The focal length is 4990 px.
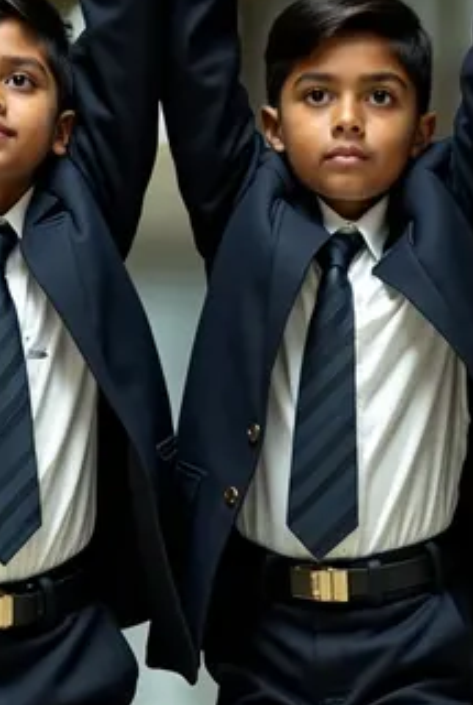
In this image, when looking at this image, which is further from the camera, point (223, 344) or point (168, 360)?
point (168, 360)

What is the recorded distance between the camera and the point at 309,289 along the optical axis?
5748 millimetres

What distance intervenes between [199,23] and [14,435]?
0.52 m

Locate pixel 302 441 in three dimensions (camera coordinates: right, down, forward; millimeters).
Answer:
(75, 101, 5645)

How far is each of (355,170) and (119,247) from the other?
1.13 feet

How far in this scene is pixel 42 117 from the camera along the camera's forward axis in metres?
5.68

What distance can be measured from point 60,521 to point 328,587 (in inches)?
12.4

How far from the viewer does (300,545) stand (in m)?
5.68

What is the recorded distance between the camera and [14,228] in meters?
5.74

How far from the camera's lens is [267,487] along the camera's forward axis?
5.71 metres

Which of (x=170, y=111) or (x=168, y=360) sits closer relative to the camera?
(x=170, y=111)

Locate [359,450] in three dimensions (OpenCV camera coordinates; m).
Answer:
(0.14, 0.11, 5.63)

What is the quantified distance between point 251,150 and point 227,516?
0.50 meters

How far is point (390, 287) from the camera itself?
566cm

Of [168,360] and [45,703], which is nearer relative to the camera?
[45,703]

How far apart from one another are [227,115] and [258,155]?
0.49ft

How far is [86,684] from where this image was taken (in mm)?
5681

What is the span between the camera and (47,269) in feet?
18.2

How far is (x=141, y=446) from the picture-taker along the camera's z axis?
18.1 feet

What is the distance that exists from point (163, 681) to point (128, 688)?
404cm

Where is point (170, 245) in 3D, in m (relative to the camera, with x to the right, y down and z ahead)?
(-0.52, -0.84, 39.52)
